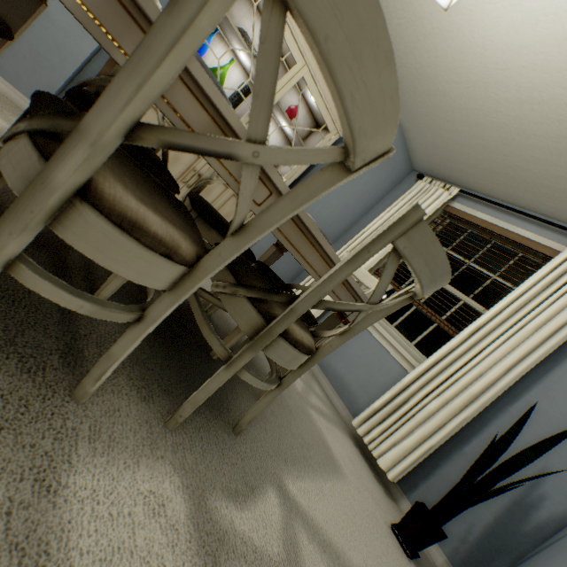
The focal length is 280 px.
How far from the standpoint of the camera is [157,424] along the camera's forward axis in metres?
0.86

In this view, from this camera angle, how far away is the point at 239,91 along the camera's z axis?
7.65 feet

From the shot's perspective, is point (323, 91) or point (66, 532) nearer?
point (66, 532)

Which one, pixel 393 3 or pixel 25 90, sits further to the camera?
pixel 393 3

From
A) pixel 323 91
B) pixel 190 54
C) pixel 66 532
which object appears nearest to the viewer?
pixel 190 54

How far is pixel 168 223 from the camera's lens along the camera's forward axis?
632 mm

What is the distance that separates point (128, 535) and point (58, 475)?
0.63 feet

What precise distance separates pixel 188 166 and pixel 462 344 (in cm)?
267

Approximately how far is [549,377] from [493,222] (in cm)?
144

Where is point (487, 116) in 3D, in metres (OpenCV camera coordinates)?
(1.59, -1.30, 2.21)

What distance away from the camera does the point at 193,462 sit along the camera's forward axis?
87 cm

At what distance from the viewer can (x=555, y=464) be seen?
1.74 meters

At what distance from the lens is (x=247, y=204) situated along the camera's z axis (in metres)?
0.59

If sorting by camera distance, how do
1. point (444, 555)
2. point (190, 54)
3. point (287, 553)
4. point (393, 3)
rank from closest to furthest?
point (190, 54)
point (287, 553)
point (444, 555)
point (393, 3)

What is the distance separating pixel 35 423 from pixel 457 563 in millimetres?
2437

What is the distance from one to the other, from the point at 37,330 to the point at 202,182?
1.17 metres

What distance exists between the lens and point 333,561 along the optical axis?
1048 mm

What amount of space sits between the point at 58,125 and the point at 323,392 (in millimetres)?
2681

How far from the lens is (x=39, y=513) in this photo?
0.51 metres

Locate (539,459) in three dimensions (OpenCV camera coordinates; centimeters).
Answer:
(161, 111, 179)

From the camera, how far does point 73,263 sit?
1.11 m

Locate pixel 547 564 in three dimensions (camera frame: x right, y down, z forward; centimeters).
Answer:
(114, 122, 123)

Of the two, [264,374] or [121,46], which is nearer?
[121,46]
